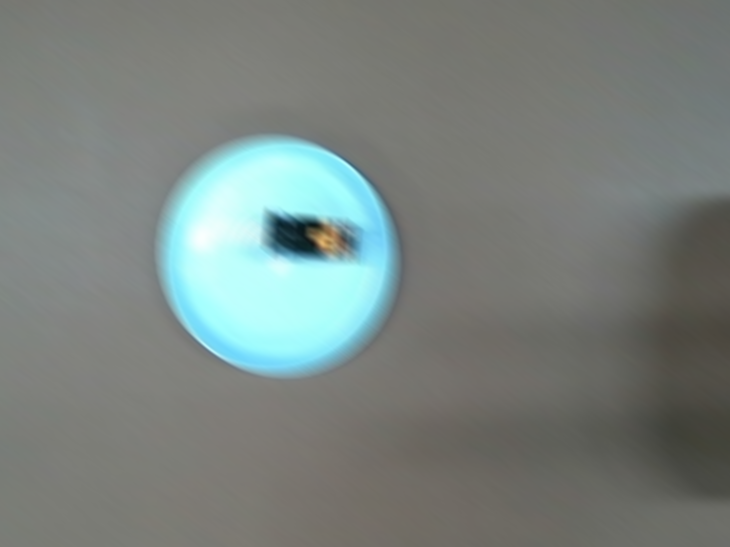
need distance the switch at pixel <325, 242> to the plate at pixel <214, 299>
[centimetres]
10.8 centimetres.

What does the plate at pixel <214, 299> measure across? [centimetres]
18.5 centimetres.

